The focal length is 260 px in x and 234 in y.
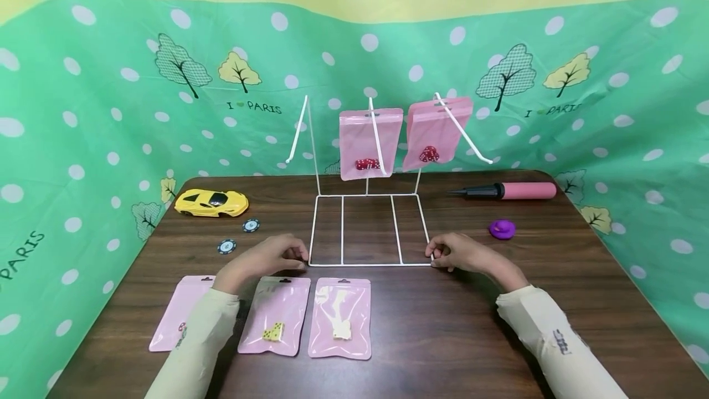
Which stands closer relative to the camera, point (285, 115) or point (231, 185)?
point (285, 115)

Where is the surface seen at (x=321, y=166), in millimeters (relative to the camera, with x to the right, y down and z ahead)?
(-64, -100, 683)

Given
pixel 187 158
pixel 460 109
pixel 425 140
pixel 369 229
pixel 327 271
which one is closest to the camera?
pixel 460 109

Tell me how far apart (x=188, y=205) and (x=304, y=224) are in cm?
29.0

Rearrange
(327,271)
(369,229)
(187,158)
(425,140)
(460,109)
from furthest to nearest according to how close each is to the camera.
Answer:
(187,158) > (369,229) > (327,271) > (425,140) > (460,109)

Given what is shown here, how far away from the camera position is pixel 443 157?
504 mm

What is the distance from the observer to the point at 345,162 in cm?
47.0

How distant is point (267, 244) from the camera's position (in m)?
0.438

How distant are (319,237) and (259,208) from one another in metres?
0.185

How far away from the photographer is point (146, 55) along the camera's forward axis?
46.6cm

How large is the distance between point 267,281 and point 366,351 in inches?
9.07

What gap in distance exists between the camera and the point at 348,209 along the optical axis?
2.075ft

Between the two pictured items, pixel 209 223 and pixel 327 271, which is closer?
pixel 327 271

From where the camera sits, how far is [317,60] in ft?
1.503

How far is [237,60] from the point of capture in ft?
1.494

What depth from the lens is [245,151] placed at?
65.8 cm

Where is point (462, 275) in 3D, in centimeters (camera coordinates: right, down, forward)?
(22.9, 16.3, 50.4)

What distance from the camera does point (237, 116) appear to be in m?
0.561

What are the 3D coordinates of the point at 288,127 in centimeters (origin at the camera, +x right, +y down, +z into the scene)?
(-12.7, -18.2, 57.8)

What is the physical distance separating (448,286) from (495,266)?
11.8cm

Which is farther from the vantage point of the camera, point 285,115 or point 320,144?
point 320,144

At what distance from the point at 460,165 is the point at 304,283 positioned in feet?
1.675

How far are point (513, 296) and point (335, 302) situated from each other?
28.3 centimetres
